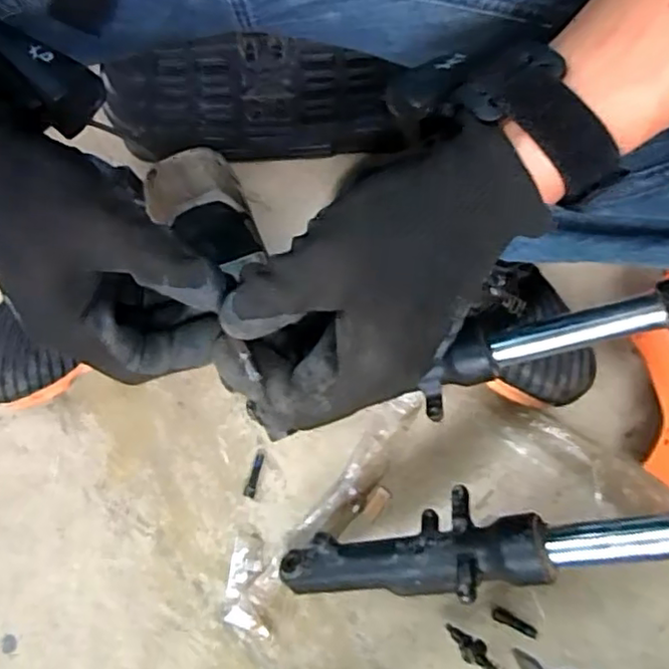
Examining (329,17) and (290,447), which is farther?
(290,447)

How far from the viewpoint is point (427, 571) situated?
503 millimetres

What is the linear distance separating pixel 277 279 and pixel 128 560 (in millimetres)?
415

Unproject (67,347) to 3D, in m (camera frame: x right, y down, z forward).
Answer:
(-0.114, 0.005, 0.261)

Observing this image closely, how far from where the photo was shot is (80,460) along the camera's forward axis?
0.579 metres

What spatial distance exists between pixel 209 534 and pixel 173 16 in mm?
428

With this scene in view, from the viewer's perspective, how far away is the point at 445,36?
335 millimetres

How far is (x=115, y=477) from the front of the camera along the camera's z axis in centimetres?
58.1

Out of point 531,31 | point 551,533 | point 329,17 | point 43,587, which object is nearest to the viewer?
point 531,31

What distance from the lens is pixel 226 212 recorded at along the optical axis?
371 mm

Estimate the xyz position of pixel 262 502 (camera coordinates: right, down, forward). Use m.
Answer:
(-0.067, 0.143, 0.584)

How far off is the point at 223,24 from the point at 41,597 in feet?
1.618

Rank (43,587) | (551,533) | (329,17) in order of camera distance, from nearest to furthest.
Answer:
(329,17) → (551,533) → (43,587)

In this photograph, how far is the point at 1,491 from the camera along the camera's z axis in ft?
1.863

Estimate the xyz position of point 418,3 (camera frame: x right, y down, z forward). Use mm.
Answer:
(45, -178, 322)

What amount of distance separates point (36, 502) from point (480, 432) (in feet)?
1.320

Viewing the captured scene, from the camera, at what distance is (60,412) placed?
1.930 ft

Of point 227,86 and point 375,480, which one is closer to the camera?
point 227,86

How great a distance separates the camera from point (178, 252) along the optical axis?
26.7 cm

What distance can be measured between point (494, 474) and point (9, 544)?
1.405 ft

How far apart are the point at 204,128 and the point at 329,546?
367 millimetres

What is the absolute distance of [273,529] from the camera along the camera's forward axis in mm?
582
